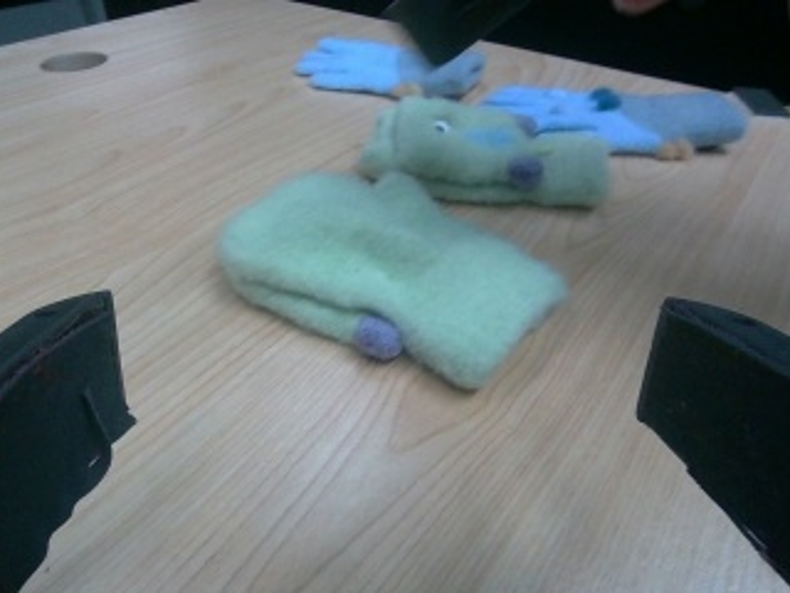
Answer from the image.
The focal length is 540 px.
Input: The fuzzy green sock @ (346, 253) is how far from the purple pom-pom @ (378, 342) in centimetres?
Output: approx. 3.4 centimetres
Input: Please tell me how long the fuzzy green sock @ (346, 253) is. (Unit: centimetres)
Output: approx. 10.5 centimetres
Input: How far does the fuzzy green sock @ (346, 253) lie from the point of view of this shot in centimetres?
Output: approx. 18.3 centimetres
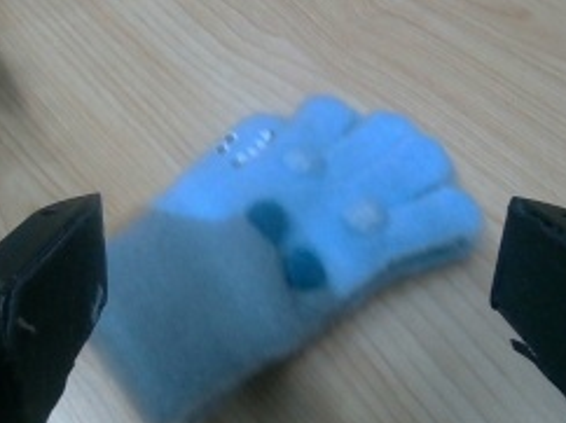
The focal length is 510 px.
Input: Please tell me how long the face glove @ (321, 209) is. (Unit: centimetres)
Output: approx. 13.1 centimetres
Input: How far does the face glove @ (321, 209) lie from the point of view of this shot in centimetres?
Output: approx. 16.5 centimetres
